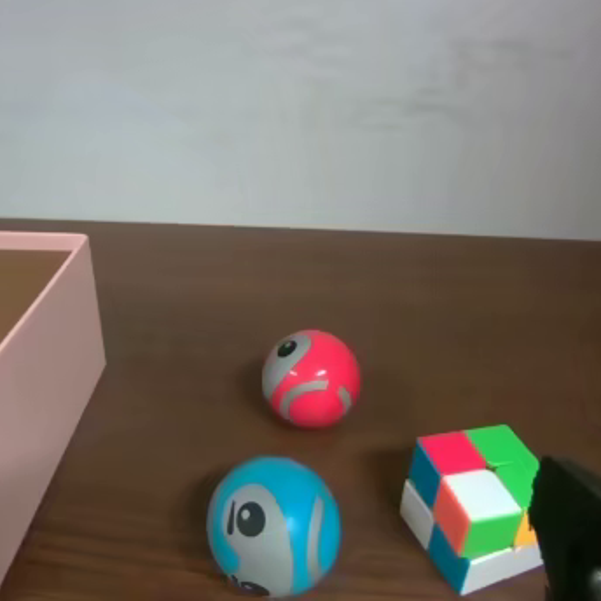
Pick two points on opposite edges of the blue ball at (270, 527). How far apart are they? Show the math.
Real span ≈ 5.6 cm
Edge pixels: (208, 527), (339, 527)
Span in pixels = 339 − 208 = 131 px
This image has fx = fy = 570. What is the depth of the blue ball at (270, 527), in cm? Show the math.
Depth = focal length × real span ÷ span in pixels = 570 × 5.6 ÷ 131 = 24.4 cm
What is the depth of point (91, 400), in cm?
37.9
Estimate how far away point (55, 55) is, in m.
0.576
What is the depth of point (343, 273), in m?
0.538
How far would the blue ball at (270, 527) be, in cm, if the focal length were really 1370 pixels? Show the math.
Depth = focal length × real span ÷ span in pixels = 1370 × 5.6 ÷ 131 = 58.6 cm
